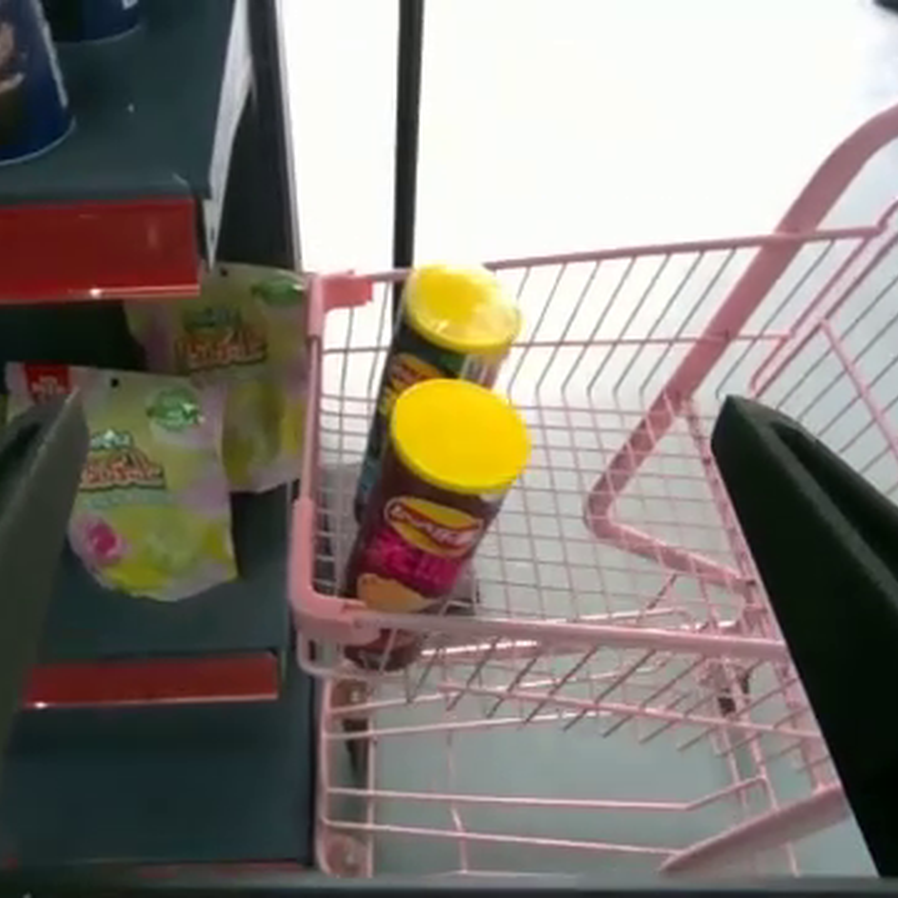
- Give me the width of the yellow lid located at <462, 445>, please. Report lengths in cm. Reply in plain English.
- The span of the yellow lid located at <462, 445> from edge to edge is 6.8 cm.
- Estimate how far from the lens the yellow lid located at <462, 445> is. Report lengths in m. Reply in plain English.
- From the viewpoint of this photo, the yellow lid located at <462, 445> is 0.392 m away.
